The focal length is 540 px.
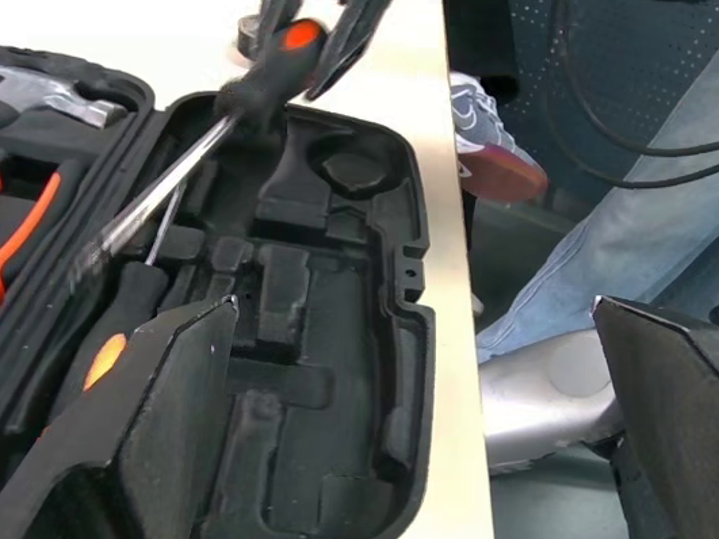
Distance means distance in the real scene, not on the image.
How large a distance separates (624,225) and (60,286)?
803mm

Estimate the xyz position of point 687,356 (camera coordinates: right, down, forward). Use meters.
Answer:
(0.046, 0.012, 0.073)

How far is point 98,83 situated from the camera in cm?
30.4

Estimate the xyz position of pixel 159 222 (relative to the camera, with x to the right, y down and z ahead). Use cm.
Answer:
(-9.0, -2.1, 24.1)

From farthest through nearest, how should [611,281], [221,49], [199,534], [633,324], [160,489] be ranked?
[611,281] > [221,49] > [199,534] > [633,324] > [160,489]

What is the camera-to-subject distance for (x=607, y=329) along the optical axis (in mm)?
99

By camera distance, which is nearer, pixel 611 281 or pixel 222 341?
pixel 222 341

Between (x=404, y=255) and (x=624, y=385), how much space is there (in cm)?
16.6

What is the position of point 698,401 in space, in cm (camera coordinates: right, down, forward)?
(4.6, 1.8, 7.0)

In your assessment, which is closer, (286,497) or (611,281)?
(286,497)

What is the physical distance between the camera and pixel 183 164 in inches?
9.52

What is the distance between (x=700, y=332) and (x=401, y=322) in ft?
0.508

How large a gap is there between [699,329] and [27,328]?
0.196 m

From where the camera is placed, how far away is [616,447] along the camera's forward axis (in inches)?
15.15

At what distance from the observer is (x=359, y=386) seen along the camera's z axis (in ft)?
0.695

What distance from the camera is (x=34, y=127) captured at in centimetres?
26.4

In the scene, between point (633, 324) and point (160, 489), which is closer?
point (160, 489)

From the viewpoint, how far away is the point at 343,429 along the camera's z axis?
19.8 cm

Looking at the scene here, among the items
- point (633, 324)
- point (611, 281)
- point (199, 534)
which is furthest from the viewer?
point (611, 281)

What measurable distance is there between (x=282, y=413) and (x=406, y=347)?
0.056 meters

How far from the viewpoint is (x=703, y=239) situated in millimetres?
781

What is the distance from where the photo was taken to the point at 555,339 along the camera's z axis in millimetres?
442

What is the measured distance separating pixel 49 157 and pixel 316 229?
131 mm
